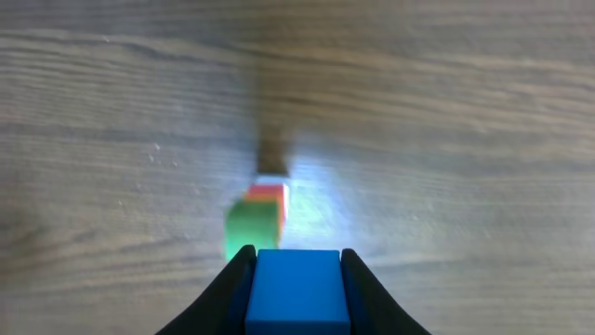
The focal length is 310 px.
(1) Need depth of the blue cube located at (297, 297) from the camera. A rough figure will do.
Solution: About 0.08m
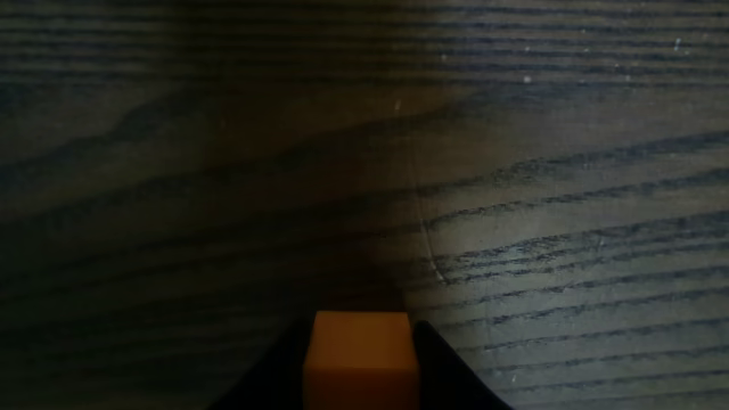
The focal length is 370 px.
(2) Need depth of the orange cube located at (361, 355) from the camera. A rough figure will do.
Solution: About 0.08m
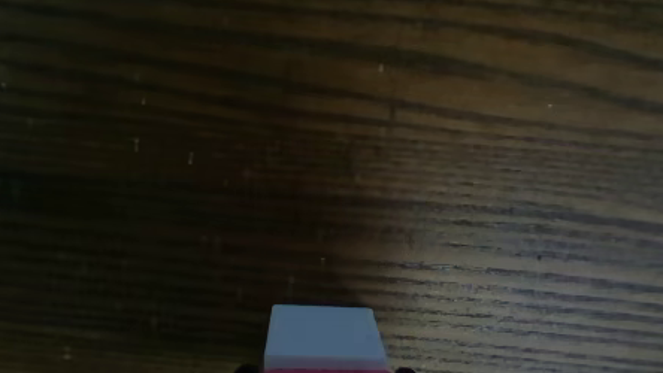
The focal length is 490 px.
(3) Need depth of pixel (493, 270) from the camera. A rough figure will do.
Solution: About 0.12m
